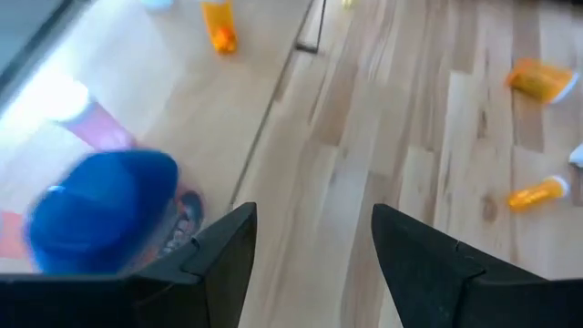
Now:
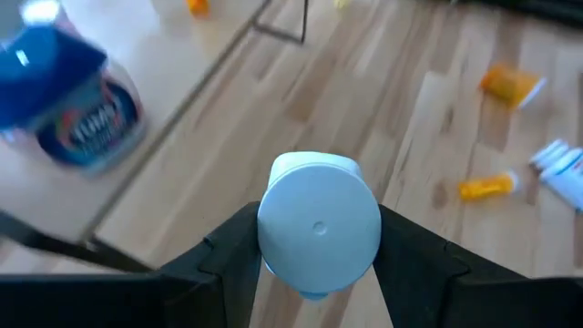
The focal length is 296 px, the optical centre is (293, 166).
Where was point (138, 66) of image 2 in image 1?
[173, 131]
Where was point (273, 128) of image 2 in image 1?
[305, 156]
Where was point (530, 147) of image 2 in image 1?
[567, 143]
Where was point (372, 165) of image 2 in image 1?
[415, 184]
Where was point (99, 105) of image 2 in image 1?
[175, 225]
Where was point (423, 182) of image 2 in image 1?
[469, 197]
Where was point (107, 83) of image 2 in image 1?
[180, 197]
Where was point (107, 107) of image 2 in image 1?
[180, 222]
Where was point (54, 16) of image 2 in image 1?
[83, 108]
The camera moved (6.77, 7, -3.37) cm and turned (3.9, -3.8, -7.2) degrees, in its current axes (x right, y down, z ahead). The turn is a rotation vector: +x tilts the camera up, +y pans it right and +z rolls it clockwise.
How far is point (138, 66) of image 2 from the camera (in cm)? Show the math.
Match in image 1: (173, 131)
Lens distortion: small
Without the rotation = (173, 131) rotated by (-3.9, 3.8, 7.2) degrees = (200, 139)
Shift in y = 139 - 66 = 73 px
Pixels from centre = 139 - 166 = -27 px
Depth = (focal length * move down - pixels from centre * move ahead) / shift = (296 * 7 - (-27) * (-3.37)) / 73 = (2072 - 90.99) / 73 = 1981.01 / 73 = 27.1 cm
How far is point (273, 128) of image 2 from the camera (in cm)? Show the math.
Match in image 1: (305, 156)
Lens distortion: small
Without the rotation = (305, 156) rotated by (-3.9, 3.8, 7.2) degrees = (325, 179)
Shift in x = 325 - 273 = 52 px
Pixels from centre = 325 - 293 = 32 px
Depth = (focal length * move right - pixels from centre * move ahead) / shift = (296 * 6.77 - 32 * (-3.37)) / 52 = (2003.92 - (-107.84)) / 52 = 2111.76 / 52 = 40.6 cm
